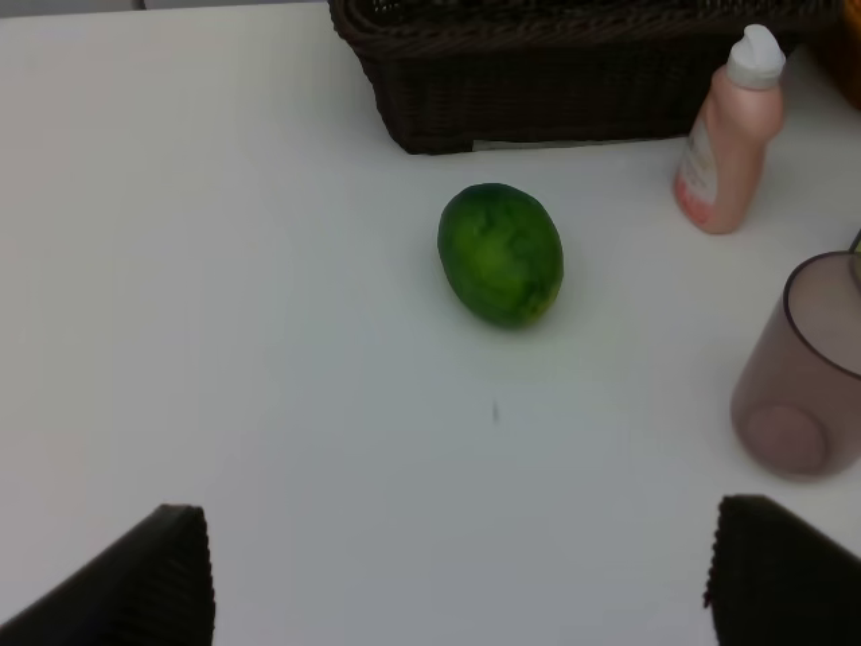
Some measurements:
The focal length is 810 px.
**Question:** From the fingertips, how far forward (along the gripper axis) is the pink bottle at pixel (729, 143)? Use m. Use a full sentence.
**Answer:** Along where the gripper points, the separation between its tips and the pink bottle at pixel (729, 143) is 0.341 m.

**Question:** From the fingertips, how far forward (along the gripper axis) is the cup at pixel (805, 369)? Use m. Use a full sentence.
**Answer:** Along where the gripper points, the separation between its tips and the cup at pixel (805, 369) is 0.199 m.

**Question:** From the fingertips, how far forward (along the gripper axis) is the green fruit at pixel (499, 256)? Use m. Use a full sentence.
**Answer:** Along where the gripper points, the separation between its tips and the green fruit at pixel (499, 256) is 0.299 m.

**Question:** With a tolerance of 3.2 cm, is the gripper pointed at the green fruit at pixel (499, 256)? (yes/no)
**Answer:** No

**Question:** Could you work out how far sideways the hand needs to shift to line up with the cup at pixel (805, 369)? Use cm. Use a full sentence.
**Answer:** The side offset from the fingertips to the cup at pixel (805, 369) works out to 14.7 cm to the right.

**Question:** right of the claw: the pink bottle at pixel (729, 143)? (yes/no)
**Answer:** Yes

